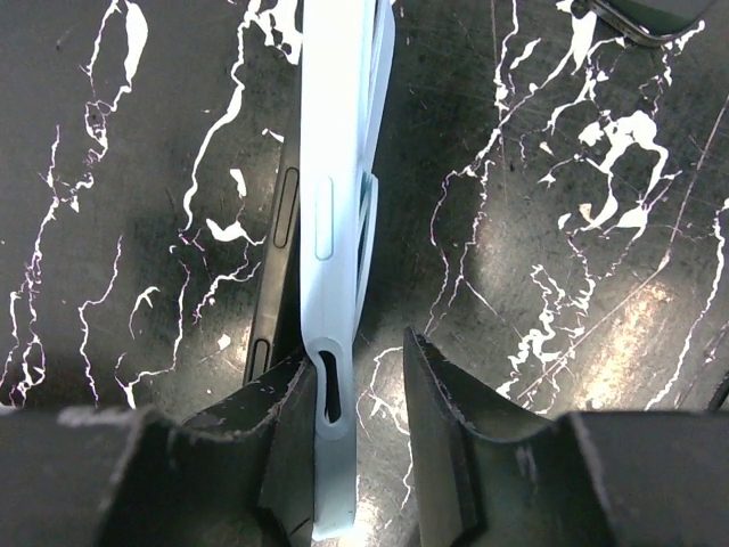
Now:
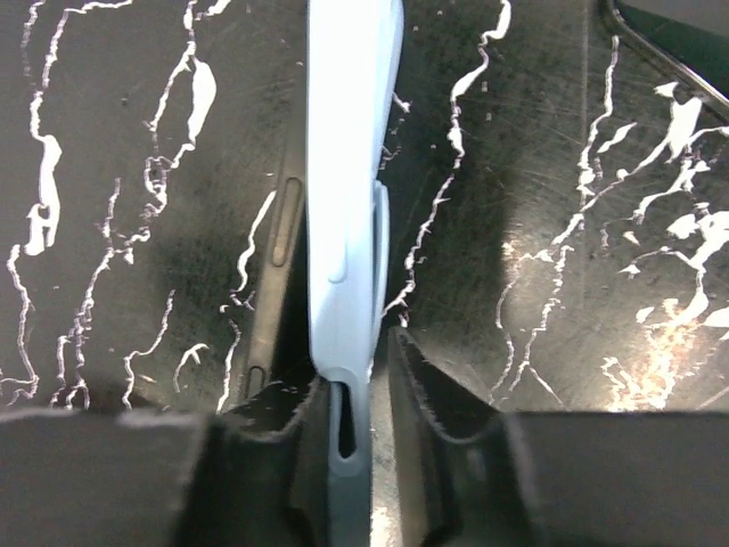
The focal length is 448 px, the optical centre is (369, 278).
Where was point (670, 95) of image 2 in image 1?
[568, 10]
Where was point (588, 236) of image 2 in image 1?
[507, 149]
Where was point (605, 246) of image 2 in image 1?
[523, 158]
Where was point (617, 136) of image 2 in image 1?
[526, 52]
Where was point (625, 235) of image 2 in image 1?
[541, 146]
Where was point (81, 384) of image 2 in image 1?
[35, 340]
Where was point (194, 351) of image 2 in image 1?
[146, 295]
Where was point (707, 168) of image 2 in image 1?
[606, 77]
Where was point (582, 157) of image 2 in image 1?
[496, 74]
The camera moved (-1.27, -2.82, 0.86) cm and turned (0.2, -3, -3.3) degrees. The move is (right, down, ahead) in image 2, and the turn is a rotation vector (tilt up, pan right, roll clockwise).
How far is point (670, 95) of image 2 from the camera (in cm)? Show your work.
Same point in image 1: (568, 10)
Lens distortion: small
Without the rotation = (568, 10) rotated by (-0.2, 3, 3.3) degrees = (612, 18)
Disparity in y = 18 - 95 = -77 px
Pixels from centre = 18 - 278 = -260 px
Depth = (focal length * move down - pixels from centre * move ahead) / disparity = (448 * (-2.82) - (-260) * 0.86) / (-77) = (-1263.36 - (-223.6)) / (-77) = -1039.76 / (-77) = 13.5 cm
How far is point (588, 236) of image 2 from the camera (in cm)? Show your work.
Same point in image 1: (507, 149)
Lens distortion: small
Without the rotation = (507, 149) rotated by (-0.2, 3, 3.3) degrees = (540, 157)
Disparity in y = 157 - 236 = -79 px
Pixels from centre = 157 - 278 = -121 px
Depth = (focal length * move down - pixels from centre * move ahead) / disparity = (448 * (-2.82) - (-121) * 0.86) / (-79) = (-1263.36 - (-104.06)) / (-79) = -1159.3 / (-79) = 14.7 cm
